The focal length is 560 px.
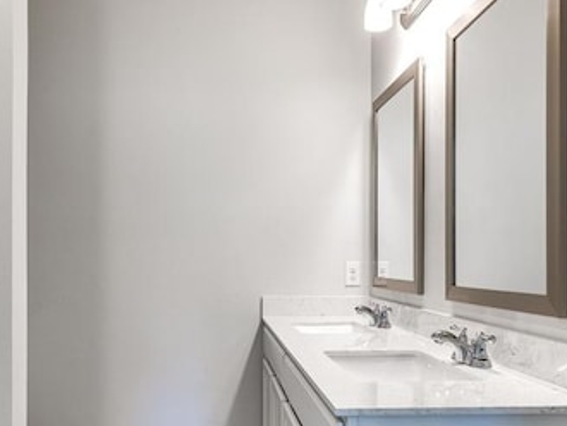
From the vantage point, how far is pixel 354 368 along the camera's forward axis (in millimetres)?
1741

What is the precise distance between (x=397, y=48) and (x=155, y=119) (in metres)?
1.13

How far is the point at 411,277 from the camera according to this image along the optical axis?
7.11ft

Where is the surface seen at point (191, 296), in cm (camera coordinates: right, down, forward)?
(-44, 40, 265)

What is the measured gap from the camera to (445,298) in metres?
1.86

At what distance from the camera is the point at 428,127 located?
2.10 meters

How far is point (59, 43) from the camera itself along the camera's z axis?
2675mm

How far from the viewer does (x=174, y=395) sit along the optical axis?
2588 mm

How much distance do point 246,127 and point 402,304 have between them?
112cm

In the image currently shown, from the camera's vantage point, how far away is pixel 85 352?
256cm

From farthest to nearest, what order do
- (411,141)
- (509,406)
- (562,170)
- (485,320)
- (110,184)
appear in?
(110,184), (411,141), (485,320), (562,170), (509,406)

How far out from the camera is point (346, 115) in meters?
2.83

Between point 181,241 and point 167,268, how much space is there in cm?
15

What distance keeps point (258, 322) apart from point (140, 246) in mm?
672

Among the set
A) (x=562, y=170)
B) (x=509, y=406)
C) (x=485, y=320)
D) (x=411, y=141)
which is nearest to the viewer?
(x=509, y=406)

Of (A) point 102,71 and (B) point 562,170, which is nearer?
(B) point 562,170

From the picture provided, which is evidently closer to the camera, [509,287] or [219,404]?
[509,287]

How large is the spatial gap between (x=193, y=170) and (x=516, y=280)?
1654 mm

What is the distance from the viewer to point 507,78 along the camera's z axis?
5.09ft

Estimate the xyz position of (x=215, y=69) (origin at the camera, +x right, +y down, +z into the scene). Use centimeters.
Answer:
(-33, -67, 276)

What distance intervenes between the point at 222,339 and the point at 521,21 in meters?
1.79

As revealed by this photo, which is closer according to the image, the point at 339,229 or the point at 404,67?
the point at 404,67

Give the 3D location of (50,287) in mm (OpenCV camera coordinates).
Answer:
(-1100, 355, 2571)
